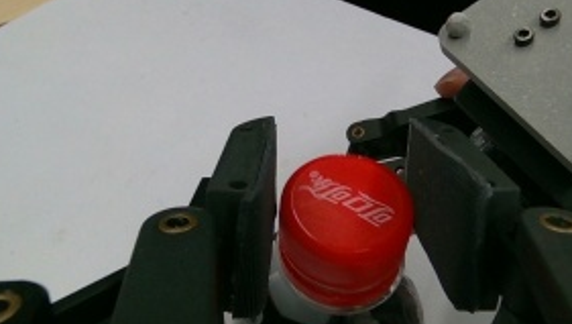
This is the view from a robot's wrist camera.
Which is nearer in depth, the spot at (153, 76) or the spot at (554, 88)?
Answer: spot at (554, 88)
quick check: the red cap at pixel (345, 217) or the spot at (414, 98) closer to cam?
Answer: red cap at pixel (345, 217)
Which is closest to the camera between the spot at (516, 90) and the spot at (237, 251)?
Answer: spot at (237, 251)
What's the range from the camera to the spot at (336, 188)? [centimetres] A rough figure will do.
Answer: 10
